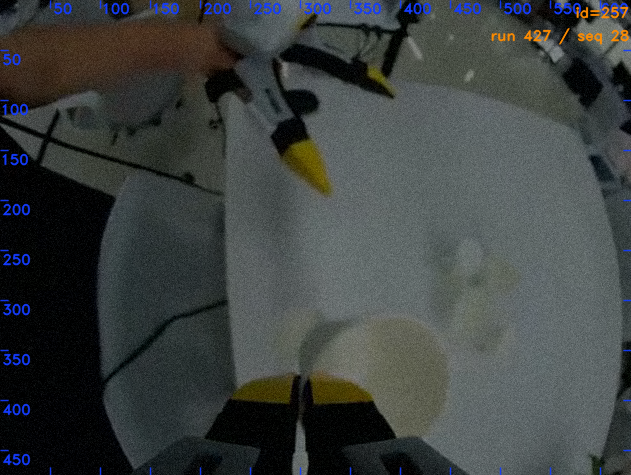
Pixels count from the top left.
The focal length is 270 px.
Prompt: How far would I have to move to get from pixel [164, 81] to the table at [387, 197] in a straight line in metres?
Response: The direct distance between pixel [164, 81] and the table at [387, 197] works out to 0.917 meters.

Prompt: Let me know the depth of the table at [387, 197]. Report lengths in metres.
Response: Relative to the camera, the table at [387, 197] sits at a depth of 0.443 meters.

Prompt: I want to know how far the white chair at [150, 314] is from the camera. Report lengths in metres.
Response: In this image, the depth of the white chair at [150, 314] is roughly 0.271 meters.

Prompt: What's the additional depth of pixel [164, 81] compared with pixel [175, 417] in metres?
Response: The distance from the camera to pixel [164, 81] exceeds that to pixel [175, 417] by 0.523 meters.

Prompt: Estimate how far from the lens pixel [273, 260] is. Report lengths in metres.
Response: Looking through the camera, pixel [273, 260] is about 0.398 meters away.

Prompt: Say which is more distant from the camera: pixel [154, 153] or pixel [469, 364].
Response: Comparing pixel [469, 364] and pixel [154, 153], the more distant object is pixel [154, 153].

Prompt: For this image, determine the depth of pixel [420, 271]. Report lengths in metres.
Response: The z-distance from the camera to pixel [420, 271] is 0.413 meters.

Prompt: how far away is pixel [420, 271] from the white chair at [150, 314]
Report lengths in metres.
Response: Measured point to point, the white chair at [150, 314] and pixel [420, 271] are 0.392 meters apart.

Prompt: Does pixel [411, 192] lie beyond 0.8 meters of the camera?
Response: No.

